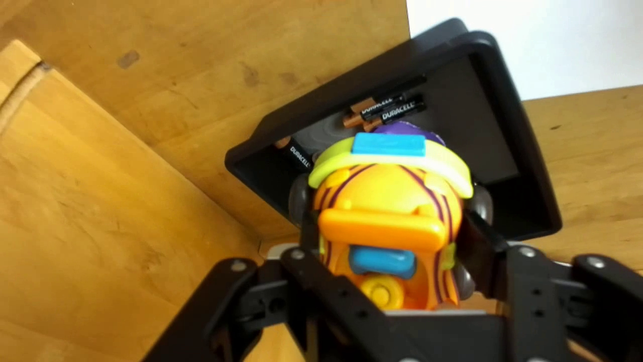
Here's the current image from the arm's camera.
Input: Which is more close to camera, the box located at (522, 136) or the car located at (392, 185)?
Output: the car
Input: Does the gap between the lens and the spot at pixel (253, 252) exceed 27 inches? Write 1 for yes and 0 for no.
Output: 0
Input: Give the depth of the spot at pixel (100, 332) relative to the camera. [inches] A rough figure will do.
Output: 10 inches
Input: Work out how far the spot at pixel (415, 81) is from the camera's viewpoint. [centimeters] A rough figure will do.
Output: 21 centimeters
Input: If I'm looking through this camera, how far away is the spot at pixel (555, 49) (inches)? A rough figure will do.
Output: 8 inches
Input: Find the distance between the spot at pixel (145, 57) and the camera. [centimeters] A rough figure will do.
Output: 24 centimeters
